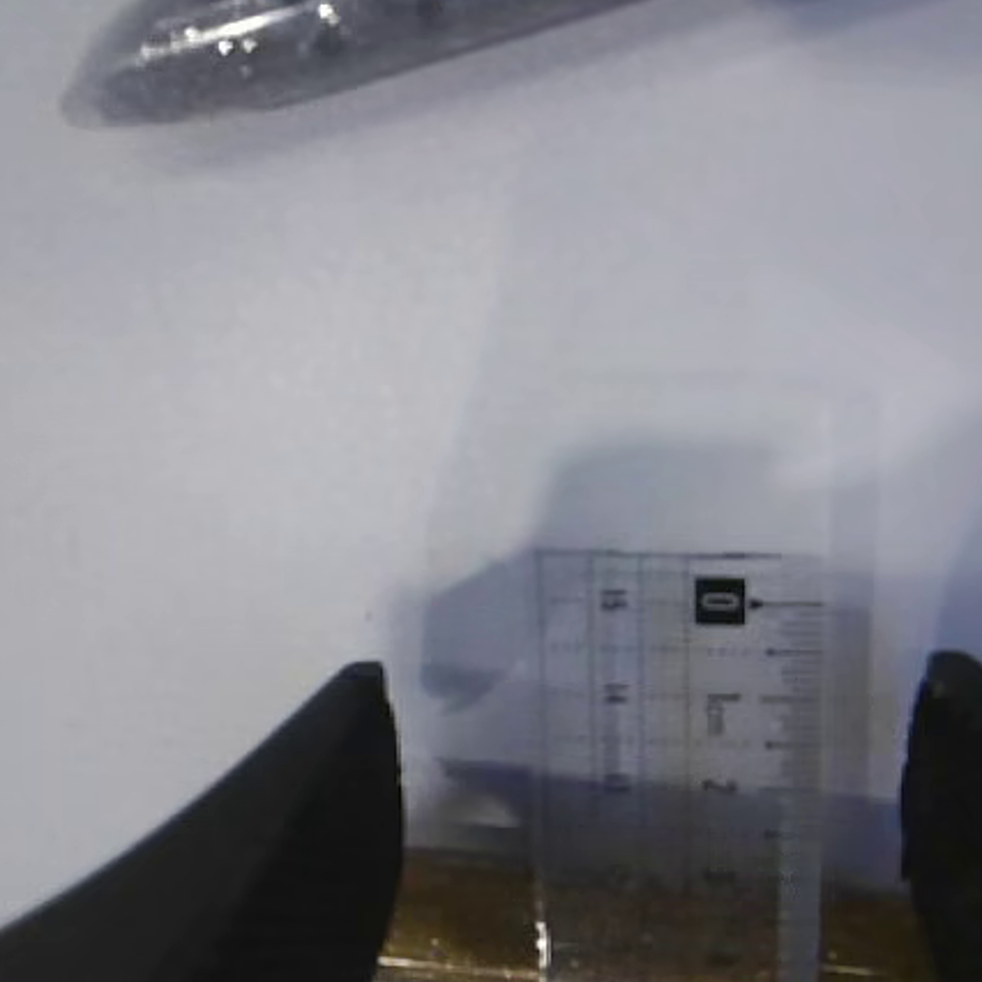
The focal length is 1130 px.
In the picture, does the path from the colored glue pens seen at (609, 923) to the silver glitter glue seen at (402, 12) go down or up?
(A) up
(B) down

A

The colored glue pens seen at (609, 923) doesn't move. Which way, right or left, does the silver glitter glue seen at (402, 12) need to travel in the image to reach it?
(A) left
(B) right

B

